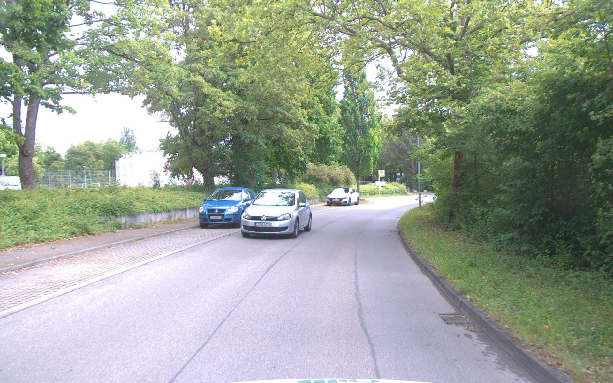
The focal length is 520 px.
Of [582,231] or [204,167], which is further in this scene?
[204,167]

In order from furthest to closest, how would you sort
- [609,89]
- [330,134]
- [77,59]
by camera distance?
[330,134] → [77,59] → [609,89]

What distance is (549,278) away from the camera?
7.62m

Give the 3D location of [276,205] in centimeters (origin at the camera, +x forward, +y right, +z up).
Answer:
(1685, -116, -52)

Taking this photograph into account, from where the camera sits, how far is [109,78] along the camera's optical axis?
2075 centimetres

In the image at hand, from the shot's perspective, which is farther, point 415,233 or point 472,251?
point 415,233

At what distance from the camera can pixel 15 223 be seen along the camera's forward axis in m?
13.1

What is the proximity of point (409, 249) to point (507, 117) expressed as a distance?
5046 millimetres

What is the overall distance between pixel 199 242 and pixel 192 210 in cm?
909

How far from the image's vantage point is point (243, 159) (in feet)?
99.8

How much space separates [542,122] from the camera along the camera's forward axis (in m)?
9.51

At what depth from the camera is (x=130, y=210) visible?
17.8 metres

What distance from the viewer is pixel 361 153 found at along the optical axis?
157 feet

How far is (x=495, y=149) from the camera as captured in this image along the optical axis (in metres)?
13.1

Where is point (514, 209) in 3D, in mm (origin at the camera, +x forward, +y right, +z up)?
(11525, 4546, -447)

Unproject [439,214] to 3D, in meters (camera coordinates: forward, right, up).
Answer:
(19.77, 4.92, -0.95)

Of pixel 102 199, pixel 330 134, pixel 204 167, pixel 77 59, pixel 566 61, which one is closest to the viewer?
pixel 566 61

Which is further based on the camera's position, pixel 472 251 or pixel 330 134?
pixel 330 134

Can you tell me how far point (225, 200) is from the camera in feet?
64.3

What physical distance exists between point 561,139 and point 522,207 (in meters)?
3.15

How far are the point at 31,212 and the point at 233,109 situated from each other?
11.0m

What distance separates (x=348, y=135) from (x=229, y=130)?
20.6 metres

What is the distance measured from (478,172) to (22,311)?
12.2 meters
